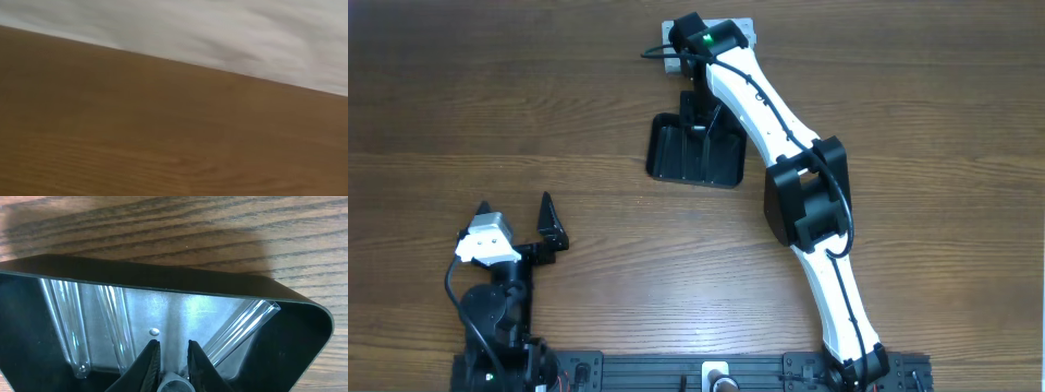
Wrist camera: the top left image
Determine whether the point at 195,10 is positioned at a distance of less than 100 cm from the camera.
Yes
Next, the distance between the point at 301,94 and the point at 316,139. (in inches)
About 5 in.
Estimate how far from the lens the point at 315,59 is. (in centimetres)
Somewhere near 59 cm.
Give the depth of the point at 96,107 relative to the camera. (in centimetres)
Close to 50 cm.
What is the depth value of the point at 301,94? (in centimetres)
Approximately 58 cm.
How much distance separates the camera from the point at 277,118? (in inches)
Estimated at 20 in.
